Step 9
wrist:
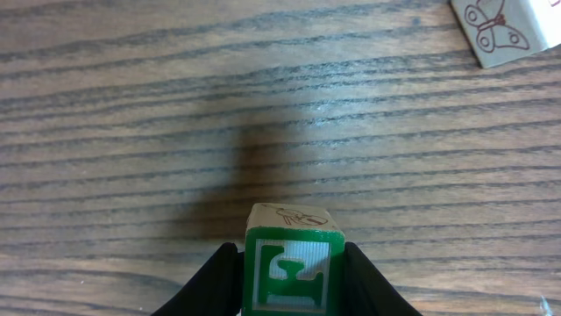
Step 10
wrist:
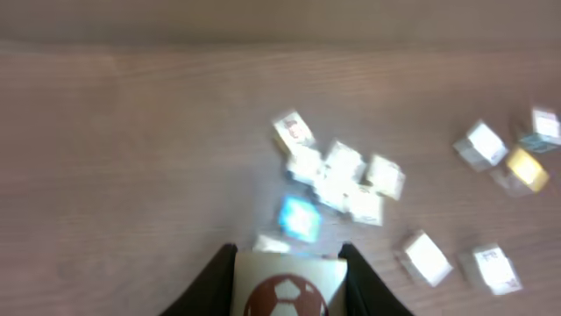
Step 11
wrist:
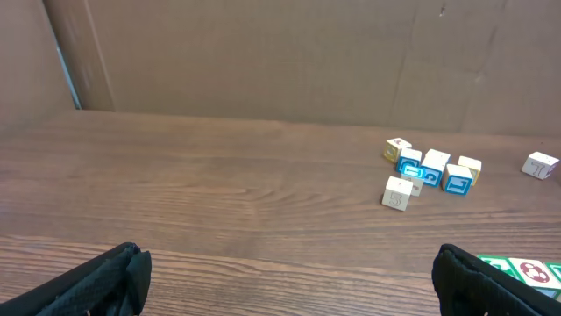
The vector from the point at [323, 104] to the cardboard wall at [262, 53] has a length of 16.3 cm.
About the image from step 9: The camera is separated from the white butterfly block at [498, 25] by 9.5 cm.
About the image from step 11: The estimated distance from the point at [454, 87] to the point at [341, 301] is 49.0 cm.
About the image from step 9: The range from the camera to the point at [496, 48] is 10.1 cm.
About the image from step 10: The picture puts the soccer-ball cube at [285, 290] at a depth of 8.1 cm.
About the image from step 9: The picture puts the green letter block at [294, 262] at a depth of 7.9 cm.
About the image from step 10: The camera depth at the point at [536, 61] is 39.0 cm.
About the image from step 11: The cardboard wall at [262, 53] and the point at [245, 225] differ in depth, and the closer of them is the point at [245, 225].
